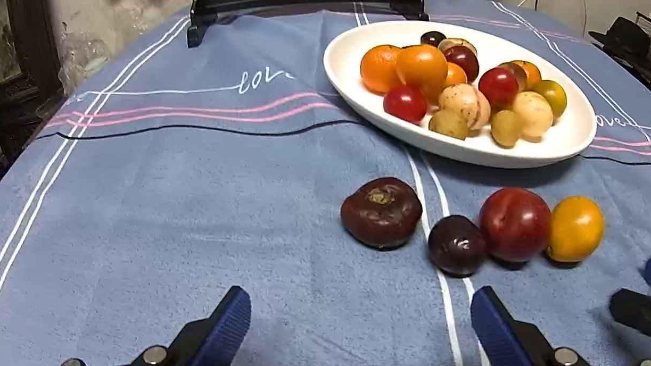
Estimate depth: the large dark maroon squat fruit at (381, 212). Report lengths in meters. Approximately 0.165 meters.
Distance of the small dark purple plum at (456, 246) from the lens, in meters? 0.153 meters from the camera.
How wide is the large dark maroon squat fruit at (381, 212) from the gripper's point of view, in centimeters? 4.2 centimeters wide.
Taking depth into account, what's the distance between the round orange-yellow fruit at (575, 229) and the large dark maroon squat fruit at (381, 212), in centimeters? Close to 10.9 centimeters.
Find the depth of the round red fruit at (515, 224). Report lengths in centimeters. It's 14.9 centimeters away.
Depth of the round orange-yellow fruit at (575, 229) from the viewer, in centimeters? Depth: 15.2 centimeters.
